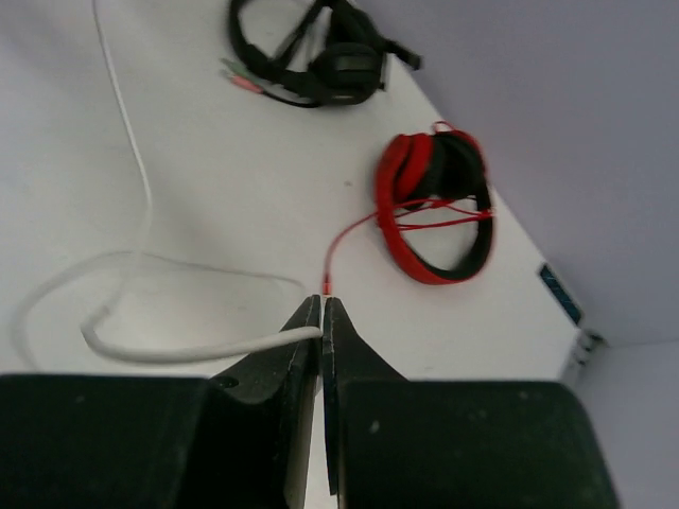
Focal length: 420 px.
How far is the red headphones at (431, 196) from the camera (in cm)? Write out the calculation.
Physical size ≈ 17.0 cm
Edge pixels: (421, 134), (446, 283)
Size in the image = √((446 − 421)² + (283 − 134)²) = 151 px
Distance from the camera = focal length × physical size / size in the image = 420 × 17.0 / 151 = 47.3 cm
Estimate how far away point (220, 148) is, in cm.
42.9
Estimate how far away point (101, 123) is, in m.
0.379
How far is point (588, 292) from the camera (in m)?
0.625
